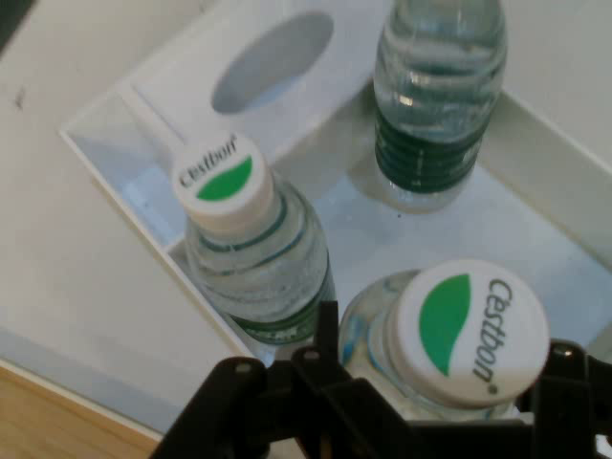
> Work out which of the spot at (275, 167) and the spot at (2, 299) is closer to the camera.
The spot at (275, 167)
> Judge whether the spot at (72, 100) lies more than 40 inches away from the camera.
Nope
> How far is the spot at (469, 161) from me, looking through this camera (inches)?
12.6 inches
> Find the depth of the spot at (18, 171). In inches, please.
17.1 inches
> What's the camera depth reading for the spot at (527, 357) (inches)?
5.2 inches
